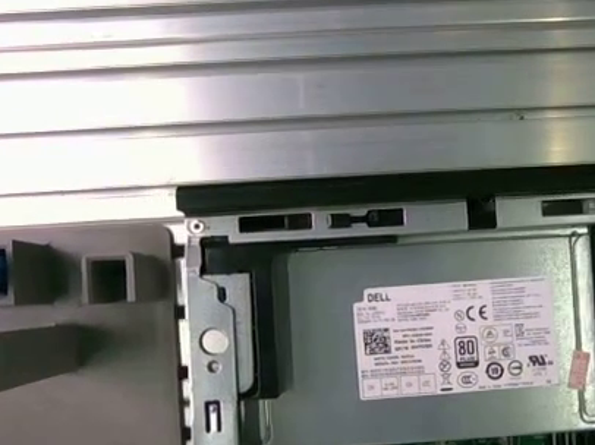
In camera coordinates, the power-supply box near (431, 346) has a depth of 21 cm.
Pixel (32, 3) lies at roughly 41 cm from the camera.
From the viewpoint of this photo, pixel (100, 133) is 40 cm away.
Ranking pixel (372, 117) and pixel (400, 286) by depth, the farther comes out as pixel (372, 117).
Comparing how far pixel (141, 152) and pixel (415, 384) are from the camera, the farther is pixel (141, 152).
